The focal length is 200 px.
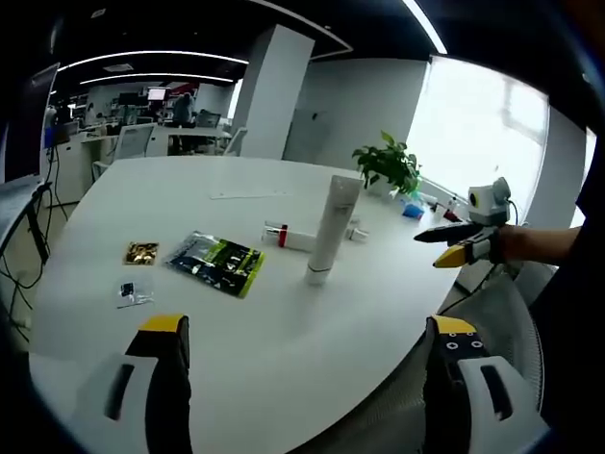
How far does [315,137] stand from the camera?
10.926 feet

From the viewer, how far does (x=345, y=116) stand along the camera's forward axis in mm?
2824

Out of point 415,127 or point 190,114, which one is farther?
point 190,114

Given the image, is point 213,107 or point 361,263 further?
point 213,107

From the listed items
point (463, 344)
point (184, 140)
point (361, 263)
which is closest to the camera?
point (463, 344)

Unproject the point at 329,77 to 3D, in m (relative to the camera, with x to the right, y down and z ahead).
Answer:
(0.459, -2.689, 2.920)

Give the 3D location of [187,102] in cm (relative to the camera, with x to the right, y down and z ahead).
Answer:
(-245.5, -261.5, 319.0)

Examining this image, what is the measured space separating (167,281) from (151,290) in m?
0.032

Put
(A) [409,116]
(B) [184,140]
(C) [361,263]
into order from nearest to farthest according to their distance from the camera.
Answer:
1. (C) [361,263]
2. (A) [409,116]
3. (B) [184,140]

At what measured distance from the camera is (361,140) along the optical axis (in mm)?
2708

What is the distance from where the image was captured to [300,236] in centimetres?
41.0

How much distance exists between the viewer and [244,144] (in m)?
2.750

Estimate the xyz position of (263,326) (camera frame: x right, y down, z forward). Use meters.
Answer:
(-0.053, 0.132, 0.244)

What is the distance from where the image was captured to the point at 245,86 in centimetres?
254.4

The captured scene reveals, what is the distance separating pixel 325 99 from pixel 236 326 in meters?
3.706

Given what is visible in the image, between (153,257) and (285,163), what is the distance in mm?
1058

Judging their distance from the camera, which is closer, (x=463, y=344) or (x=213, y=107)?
(x=463, y=344)

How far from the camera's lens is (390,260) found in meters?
0.483

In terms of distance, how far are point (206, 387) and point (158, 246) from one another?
0.269m

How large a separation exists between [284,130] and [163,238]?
3.062 m

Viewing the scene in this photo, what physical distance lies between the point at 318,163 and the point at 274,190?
9.297ft

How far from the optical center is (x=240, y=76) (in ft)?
14.625

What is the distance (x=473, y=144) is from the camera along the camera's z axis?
1.569 meters
